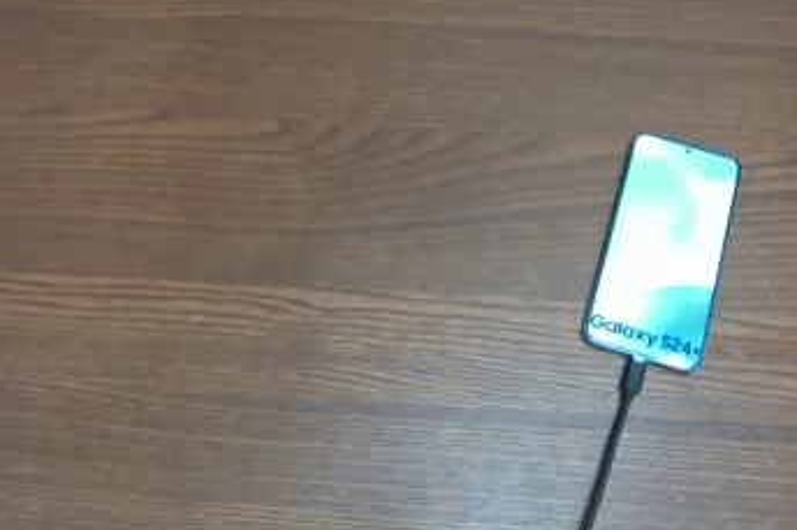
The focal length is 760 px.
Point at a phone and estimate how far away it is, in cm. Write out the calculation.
Position in the image: (647, 318)
Edge pixels: (608, 237), (720, 265)
Apparent size = sqrt((720 - 608)^2 + (265 - 237)^2) = 115 px
Physical size: about 7.5 cm
Depth = focal length * physical size / apparent size = 760 * 7.5 / 115 = 49.6 cm
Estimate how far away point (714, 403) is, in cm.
46.7
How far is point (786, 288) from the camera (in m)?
0.493
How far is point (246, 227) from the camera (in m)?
0.489
